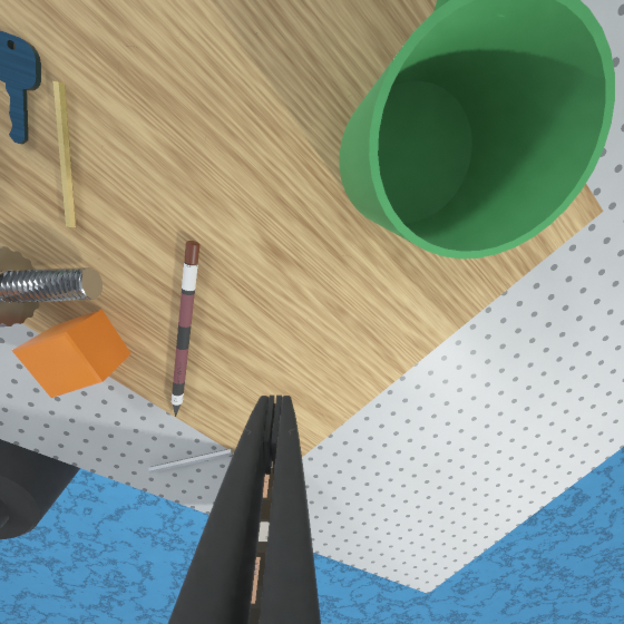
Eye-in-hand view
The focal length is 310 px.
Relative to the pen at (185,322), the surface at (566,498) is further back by 142.1 centimeters.
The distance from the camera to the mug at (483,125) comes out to 16.5 centimeters.
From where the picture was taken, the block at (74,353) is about 18.7 centimeters away.
